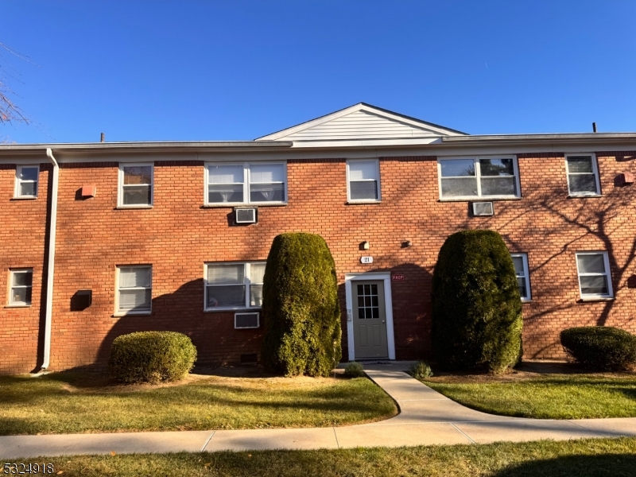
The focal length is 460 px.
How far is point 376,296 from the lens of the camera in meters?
11.3

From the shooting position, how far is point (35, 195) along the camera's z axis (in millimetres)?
11359

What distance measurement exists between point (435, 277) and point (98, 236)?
807 cm

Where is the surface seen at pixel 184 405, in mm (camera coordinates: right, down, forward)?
(-2024, 2517, 6922)

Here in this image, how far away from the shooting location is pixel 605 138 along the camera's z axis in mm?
11703

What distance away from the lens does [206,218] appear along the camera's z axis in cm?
1139

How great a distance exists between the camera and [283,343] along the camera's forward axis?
9.08 metres

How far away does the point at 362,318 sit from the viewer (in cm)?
1117

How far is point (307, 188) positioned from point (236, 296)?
3.22 m

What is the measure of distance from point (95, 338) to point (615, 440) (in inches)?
404

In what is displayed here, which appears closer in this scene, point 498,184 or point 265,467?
point 265,467

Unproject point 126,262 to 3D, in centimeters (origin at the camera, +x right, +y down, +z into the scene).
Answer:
(-466, 59, 1111)

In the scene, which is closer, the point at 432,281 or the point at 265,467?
the point at 265,467

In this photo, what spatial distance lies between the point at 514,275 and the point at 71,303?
1009cm

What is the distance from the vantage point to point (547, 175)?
38.8ft

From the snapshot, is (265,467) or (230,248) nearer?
(265,467)

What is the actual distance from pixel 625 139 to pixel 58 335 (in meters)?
14.8

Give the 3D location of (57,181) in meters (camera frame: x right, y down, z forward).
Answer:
(-6.46, -1.41, 11.36)

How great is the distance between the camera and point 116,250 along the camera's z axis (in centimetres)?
1115

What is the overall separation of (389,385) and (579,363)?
15.2 ft

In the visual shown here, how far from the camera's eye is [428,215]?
11602 mm
